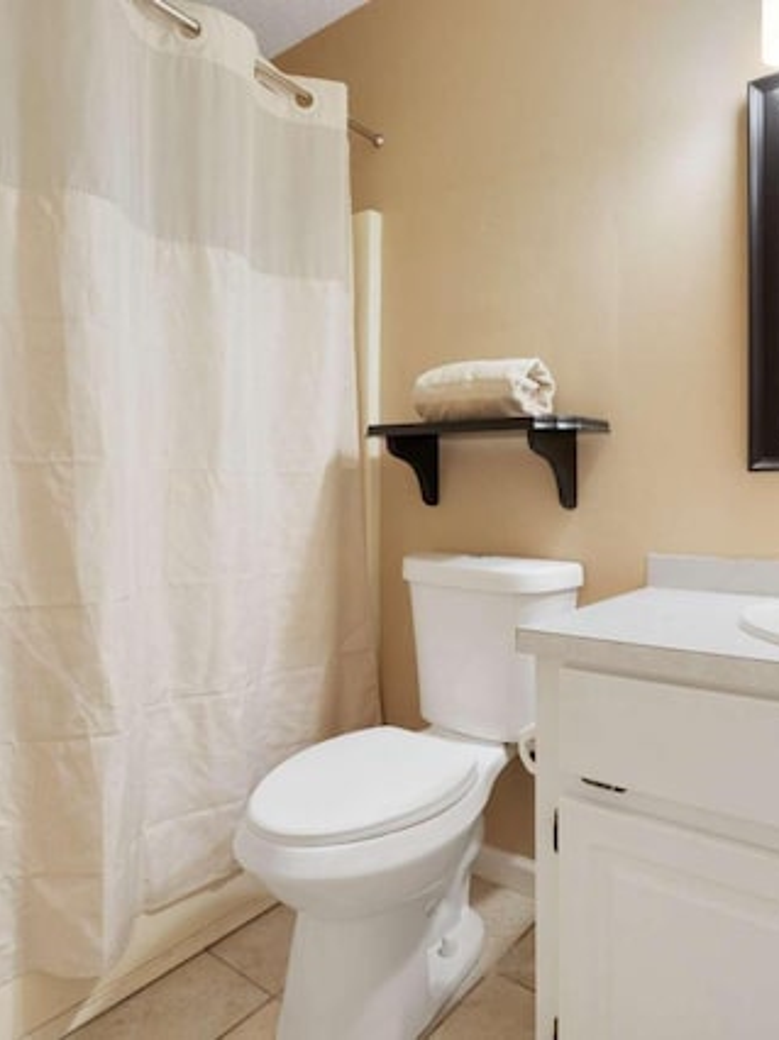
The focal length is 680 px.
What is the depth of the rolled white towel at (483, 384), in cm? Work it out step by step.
Opposite edges: (411, 392), (556, 386)
Physical size ≈ 31.1 cm
Size in pixels = √((556 − 411)² + (392 − 386)²) = 145 px
Depth = focal length × physical size / size in pixels = 680 × 31.1 / 145 = 145.8 cm
